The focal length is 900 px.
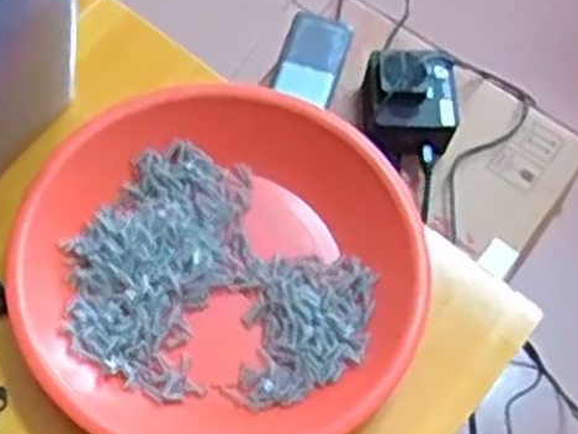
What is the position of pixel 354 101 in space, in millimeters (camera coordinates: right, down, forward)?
(57, -101, 828)

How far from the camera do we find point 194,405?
0.41 meters

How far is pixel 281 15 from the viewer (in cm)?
118.7

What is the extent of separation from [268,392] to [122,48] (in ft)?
0.71

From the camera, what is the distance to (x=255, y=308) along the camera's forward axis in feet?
1.44

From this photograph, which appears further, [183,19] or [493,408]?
[183,19]

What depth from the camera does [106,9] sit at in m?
0.52

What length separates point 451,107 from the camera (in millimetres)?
778

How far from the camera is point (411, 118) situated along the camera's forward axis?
77.5cm

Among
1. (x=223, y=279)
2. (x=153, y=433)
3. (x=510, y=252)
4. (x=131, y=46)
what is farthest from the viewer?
(x=510, y=252)

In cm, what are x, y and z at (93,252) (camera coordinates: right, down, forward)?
(-9.6, 1.7, 43.8)

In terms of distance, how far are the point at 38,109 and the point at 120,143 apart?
0.04m

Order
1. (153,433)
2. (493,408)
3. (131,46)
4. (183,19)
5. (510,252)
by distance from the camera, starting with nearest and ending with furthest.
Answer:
1. (153,433)
2. (131,46)
3. (510,252)
4. (493,408)
5. (183,19)

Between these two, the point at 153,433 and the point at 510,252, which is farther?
the point at 510,252

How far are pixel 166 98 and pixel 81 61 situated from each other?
0.254ft

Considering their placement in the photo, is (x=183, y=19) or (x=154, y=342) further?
(x=183, y=19)

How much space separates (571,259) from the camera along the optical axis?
109.2 cm

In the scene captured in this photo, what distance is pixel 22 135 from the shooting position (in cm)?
45.8

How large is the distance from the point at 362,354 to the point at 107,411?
0.12 meters

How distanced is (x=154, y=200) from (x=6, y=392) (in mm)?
120

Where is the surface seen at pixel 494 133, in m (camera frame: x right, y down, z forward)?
(0.188, -0.074, 0.858)

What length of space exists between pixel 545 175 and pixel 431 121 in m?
0.12

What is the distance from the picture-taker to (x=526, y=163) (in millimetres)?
812
